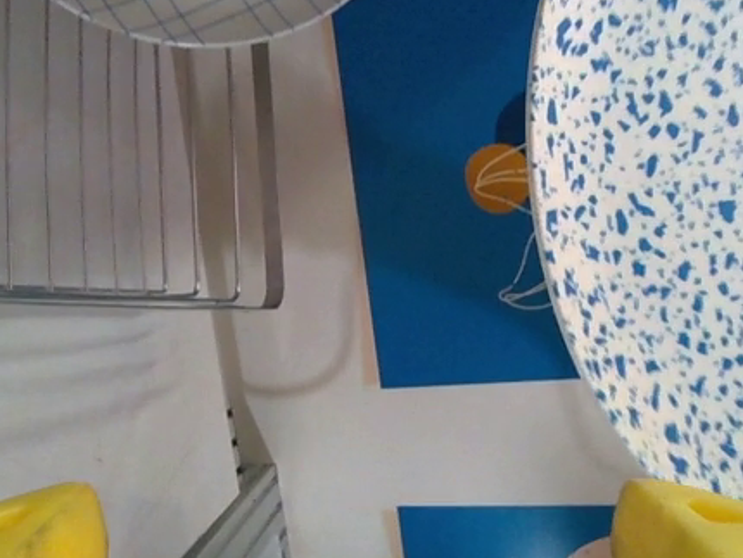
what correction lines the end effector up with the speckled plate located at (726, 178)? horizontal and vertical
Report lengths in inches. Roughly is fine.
Right: 5 inches / up: 0 inches
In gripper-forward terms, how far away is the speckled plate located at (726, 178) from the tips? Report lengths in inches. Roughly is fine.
6 inches
